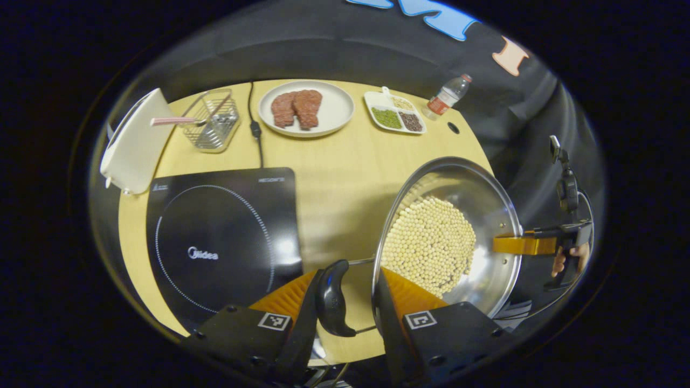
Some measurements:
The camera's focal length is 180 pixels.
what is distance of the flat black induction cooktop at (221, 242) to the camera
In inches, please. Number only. 7.2
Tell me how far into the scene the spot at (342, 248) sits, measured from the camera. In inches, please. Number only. 9.9
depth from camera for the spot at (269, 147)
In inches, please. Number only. 11.1
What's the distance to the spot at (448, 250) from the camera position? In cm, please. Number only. 20.7
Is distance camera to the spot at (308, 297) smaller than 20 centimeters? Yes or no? yes
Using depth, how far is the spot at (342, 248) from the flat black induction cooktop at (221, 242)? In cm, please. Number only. 18.0
